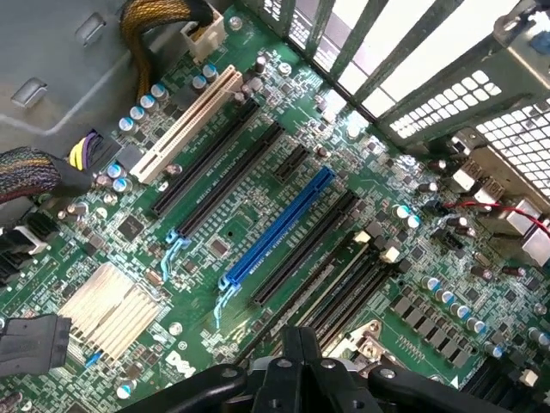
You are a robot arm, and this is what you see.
lens-to-surface at (89, 394) distance: 0.205 m
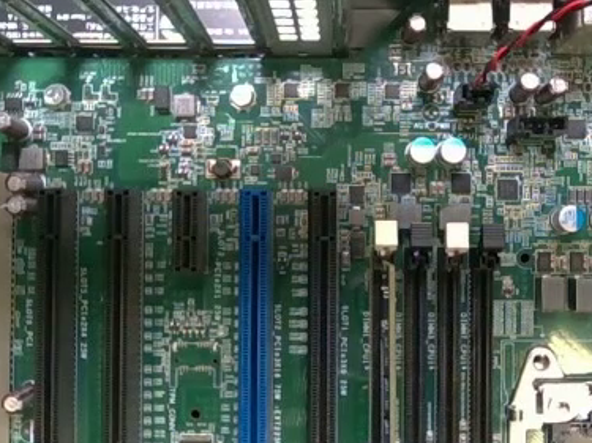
lens-to-surface at (164, 412) distance: 0.197 m
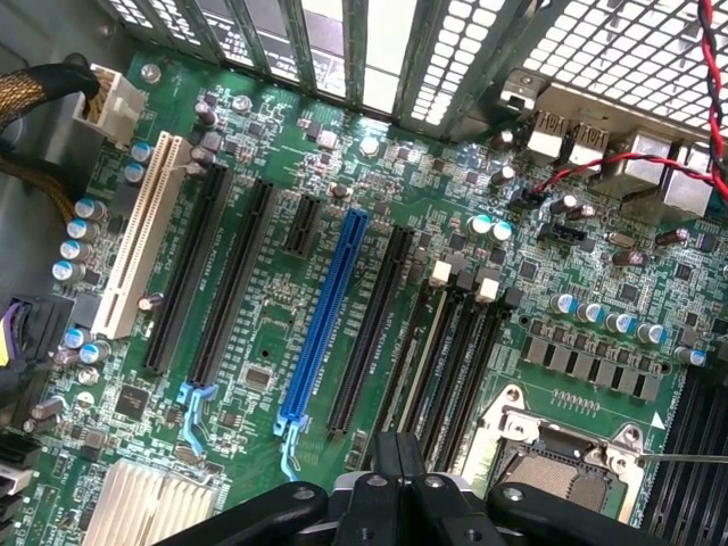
lens-to-surface at (428, 44) distance: 0.130 m
